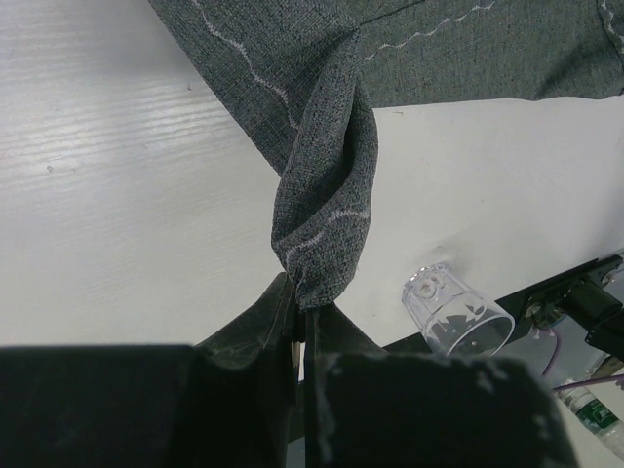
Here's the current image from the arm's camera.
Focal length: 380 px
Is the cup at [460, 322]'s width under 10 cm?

Yes.

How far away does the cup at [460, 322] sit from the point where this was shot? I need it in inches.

Roughly 14.1 in.

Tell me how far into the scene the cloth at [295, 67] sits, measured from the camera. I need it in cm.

Roughly 14.5 cm.

